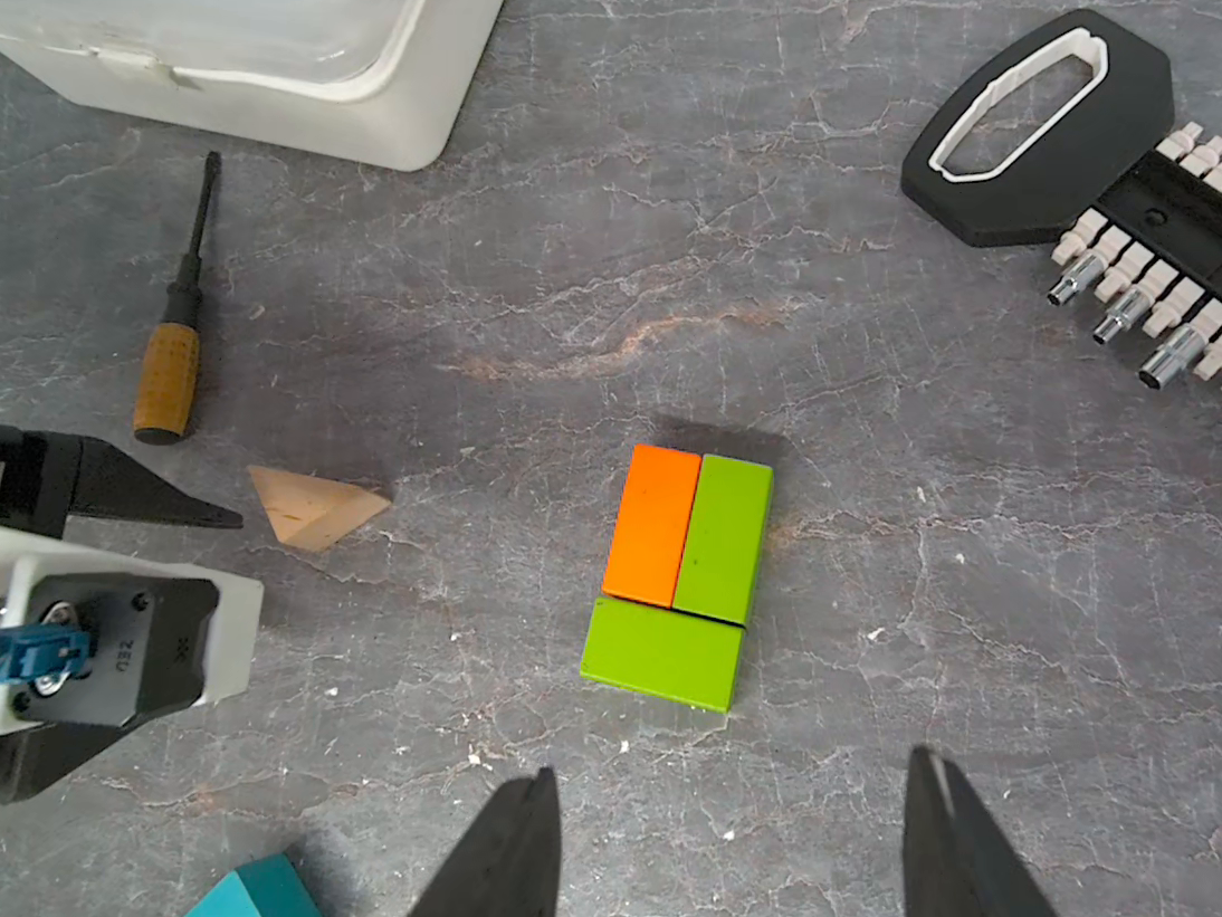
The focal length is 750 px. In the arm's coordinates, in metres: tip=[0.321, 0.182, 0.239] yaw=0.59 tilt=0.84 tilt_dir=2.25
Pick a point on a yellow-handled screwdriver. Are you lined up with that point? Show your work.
Yellow-handled screwdriver: at (177, 343)
Where the gripper would land if lowered vertically: (777, 766)
Error right in the picture ≈ -0.293 m
Error up in the picture ≈ 0.178 m
Picture right, in the arm's axes = (cos(yaw), sin(yaw)) = (cos(0.59), sin(0.59)) = (0.831, 0.556)
Picture up, in the arm's axes = (-sin(yaw), cos(yaw)) = (-0.556, 0.831)
Move = error right · picture right + error up · picture up = -0.293 · (0.831, 0.556) + 0.178 · (-0.556, 0.831) = (-0.342, -0.015) m
Goal = tip + move = (0.321, 0.182) + (-0.342, -0.015) = (-0.021, 0.167) m
Distance to move = √((-0.342)² + (-0.015)²) = 0.342 m
Lined up (within 0.02 m)? 0.342 ≥ 0.02, so no
